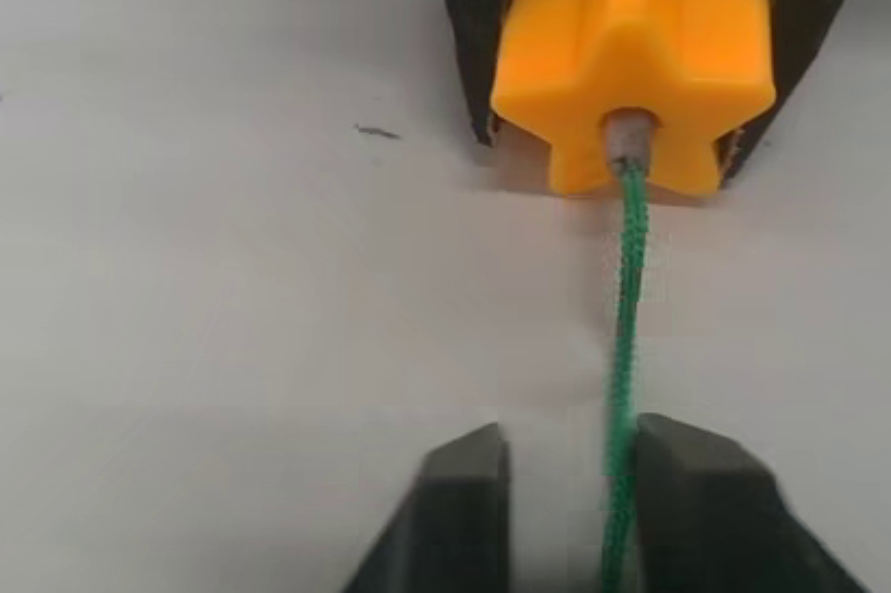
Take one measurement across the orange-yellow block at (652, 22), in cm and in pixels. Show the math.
Actual size ≈ 3.3 cm
Endpoints: (506, 20), (767, 24)
Apparent size = sqrt((767 - 506)^2 + (24 - 20)^2) = 261 px
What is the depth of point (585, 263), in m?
0.12
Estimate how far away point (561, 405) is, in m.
0.11
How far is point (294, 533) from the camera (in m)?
0.10
